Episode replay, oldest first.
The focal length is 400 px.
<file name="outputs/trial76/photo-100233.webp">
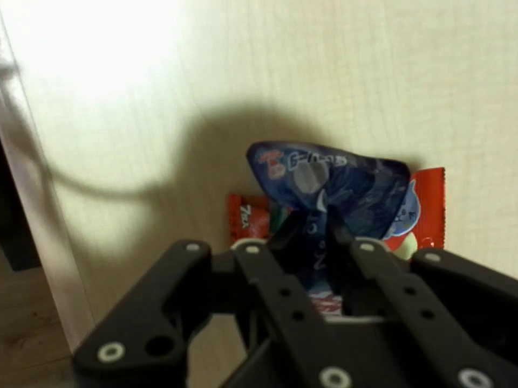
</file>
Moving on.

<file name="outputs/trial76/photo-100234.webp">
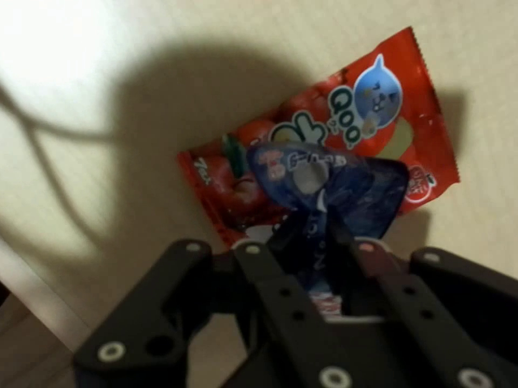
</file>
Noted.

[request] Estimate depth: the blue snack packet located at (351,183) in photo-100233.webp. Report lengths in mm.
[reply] About 161 mm
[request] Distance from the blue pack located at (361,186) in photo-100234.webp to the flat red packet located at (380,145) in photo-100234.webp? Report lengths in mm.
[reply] About 73 mm
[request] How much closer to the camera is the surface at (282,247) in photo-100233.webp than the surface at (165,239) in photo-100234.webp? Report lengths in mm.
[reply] 94 mm
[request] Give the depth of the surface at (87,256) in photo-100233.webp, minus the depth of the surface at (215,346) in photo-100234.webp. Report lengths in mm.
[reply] 131 mm
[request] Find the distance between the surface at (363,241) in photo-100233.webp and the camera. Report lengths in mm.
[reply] About 136 mm
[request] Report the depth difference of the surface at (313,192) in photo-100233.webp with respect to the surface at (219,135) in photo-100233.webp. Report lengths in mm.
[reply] About -86 mm
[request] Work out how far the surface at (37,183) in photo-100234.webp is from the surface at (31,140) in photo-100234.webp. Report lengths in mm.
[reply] About 22 mm
